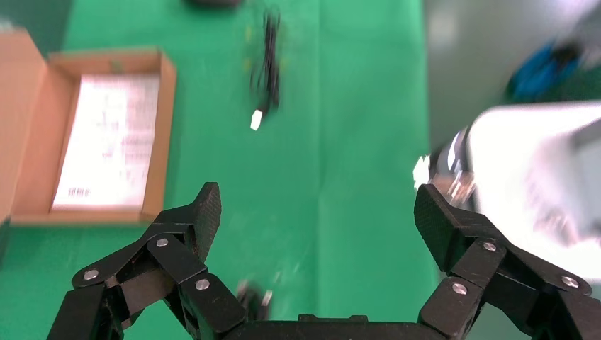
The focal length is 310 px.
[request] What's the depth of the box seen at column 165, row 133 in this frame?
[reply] Around 42.3 centimetres.
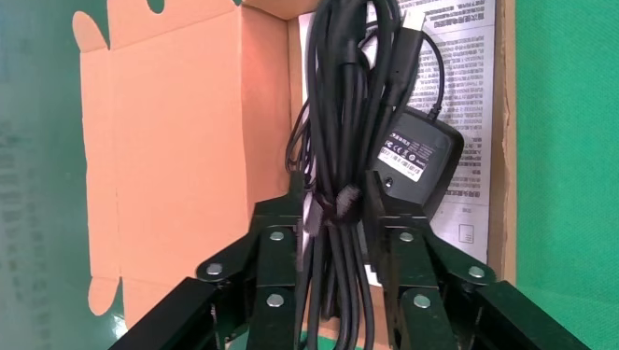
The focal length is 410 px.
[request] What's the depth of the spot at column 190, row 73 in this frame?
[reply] Around 32.9 centimetres.
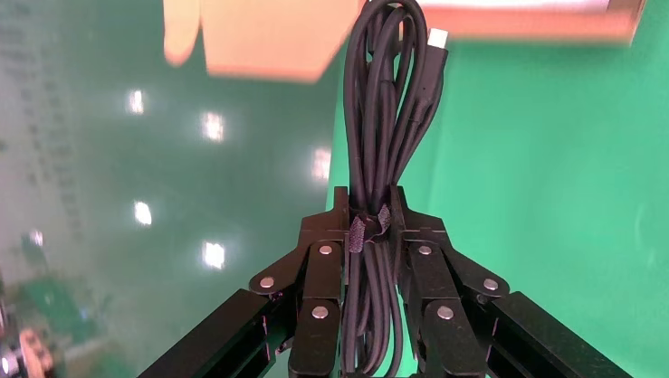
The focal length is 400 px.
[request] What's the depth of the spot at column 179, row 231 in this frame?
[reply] Around 58.3 centimetres.
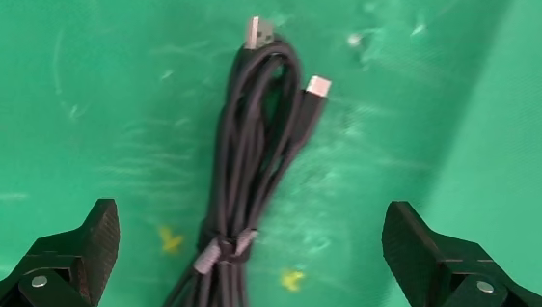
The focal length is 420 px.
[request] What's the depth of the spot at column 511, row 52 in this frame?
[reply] Around 19.3 centimetres.
